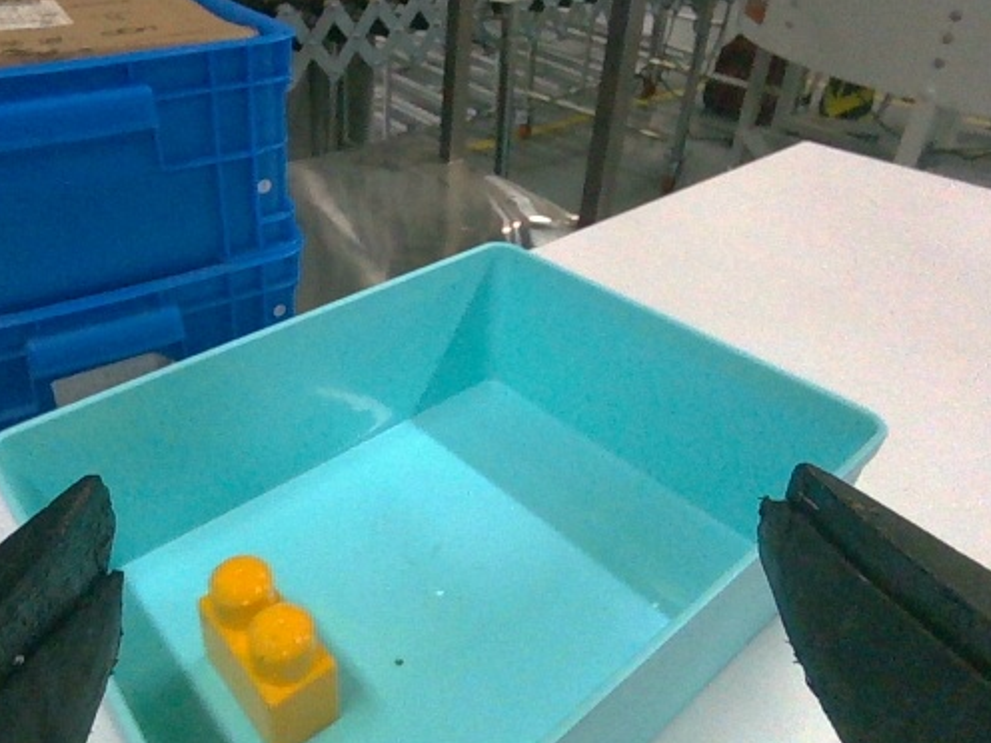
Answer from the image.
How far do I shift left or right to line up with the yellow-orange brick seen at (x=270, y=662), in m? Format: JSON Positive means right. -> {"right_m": -0.048}
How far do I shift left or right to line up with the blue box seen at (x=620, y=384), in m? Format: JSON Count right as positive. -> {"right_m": 0.131}
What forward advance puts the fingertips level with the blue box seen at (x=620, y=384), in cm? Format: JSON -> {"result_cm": 29.3}
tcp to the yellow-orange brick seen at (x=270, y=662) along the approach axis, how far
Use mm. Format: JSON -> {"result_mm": 115}
